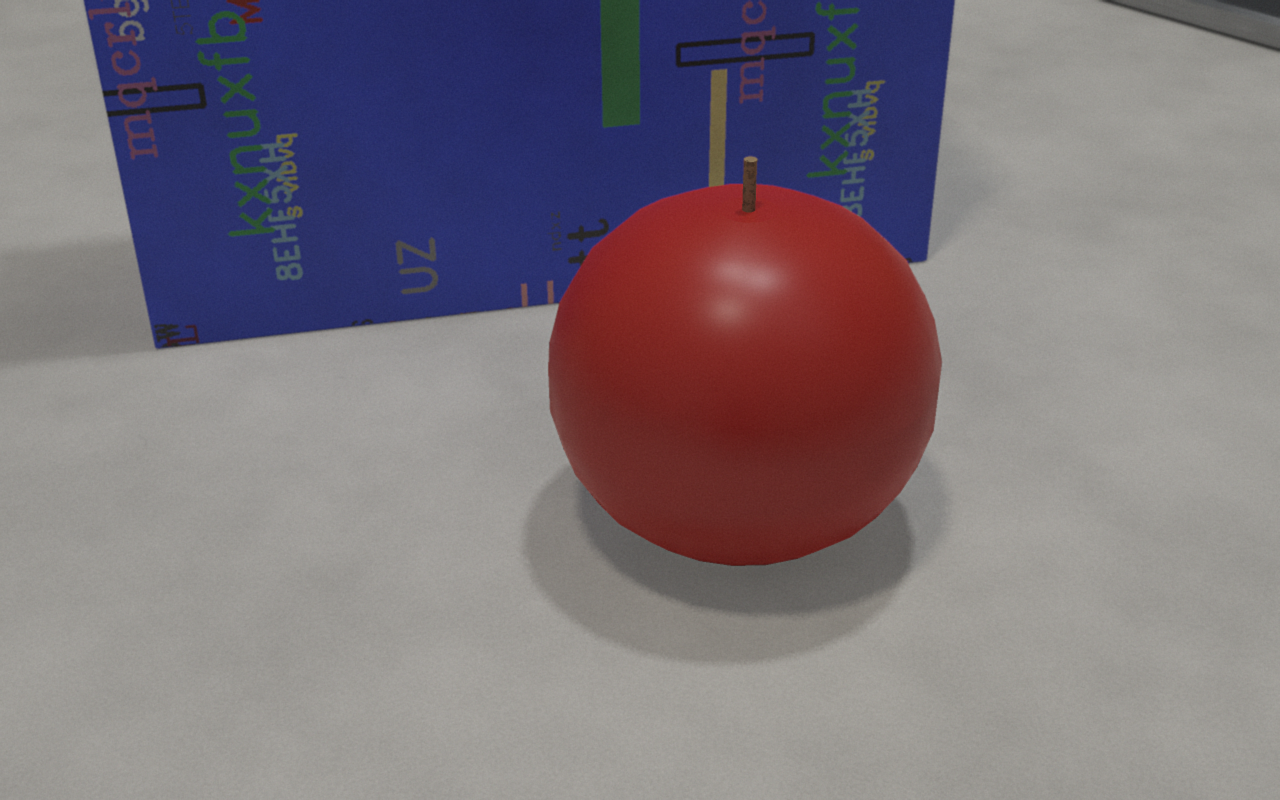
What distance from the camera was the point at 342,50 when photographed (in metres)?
0.354

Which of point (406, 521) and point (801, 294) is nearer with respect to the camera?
point (801, 294)

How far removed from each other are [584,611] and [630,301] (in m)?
0.064

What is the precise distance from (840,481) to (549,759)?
7.2cm

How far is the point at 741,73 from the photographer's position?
1.245ft

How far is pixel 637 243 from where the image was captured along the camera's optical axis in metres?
0.284

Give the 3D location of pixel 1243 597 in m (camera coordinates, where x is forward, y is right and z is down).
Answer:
(0.301, 0.120, 0.039)

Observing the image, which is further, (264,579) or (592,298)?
(264,579)

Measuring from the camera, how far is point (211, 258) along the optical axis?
14.72 inches

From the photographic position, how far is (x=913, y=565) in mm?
310

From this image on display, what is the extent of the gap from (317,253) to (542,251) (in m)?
0.057

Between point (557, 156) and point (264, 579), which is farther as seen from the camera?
point (557, 156)

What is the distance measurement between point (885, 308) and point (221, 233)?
17.7 cm

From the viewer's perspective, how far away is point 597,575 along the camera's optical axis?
308 mm

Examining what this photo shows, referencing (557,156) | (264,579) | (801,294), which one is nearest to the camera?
(801,294)

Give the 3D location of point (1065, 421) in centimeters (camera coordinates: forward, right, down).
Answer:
(35.4, 9.9, 0.5)

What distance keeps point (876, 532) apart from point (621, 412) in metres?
0.074

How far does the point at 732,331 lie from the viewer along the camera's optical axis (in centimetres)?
26.7

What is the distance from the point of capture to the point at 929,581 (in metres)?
0.306

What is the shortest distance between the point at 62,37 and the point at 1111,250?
0.399 metres

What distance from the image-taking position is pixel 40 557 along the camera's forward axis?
1.029ft

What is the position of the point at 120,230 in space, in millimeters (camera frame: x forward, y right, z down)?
(442, -151, -49)

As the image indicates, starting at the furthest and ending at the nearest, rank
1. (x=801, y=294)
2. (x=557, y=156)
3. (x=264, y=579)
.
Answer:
1. (x=557, y=156)
2. (x=264, y=579)
3. (x=801, y=294)
